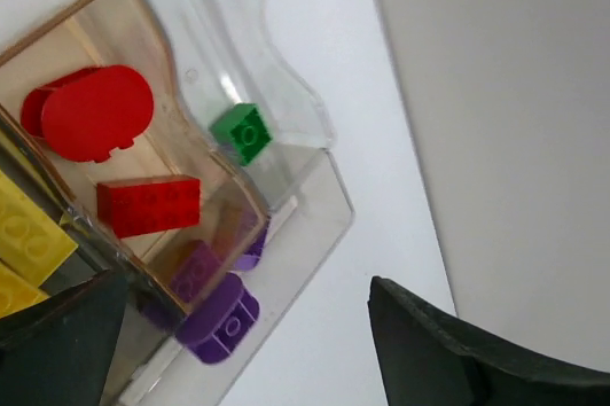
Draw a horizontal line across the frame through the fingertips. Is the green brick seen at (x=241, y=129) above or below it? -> above
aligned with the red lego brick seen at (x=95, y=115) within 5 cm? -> no
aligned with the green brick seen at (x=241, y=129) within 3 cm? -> no
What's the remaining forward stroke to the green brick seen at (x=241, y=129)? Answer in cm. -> 16.9 cm
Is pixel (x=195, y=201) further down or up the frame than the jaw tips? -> up
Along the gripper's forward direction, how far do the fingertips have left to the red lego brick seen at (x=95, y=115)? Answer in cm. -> 10.5 cm
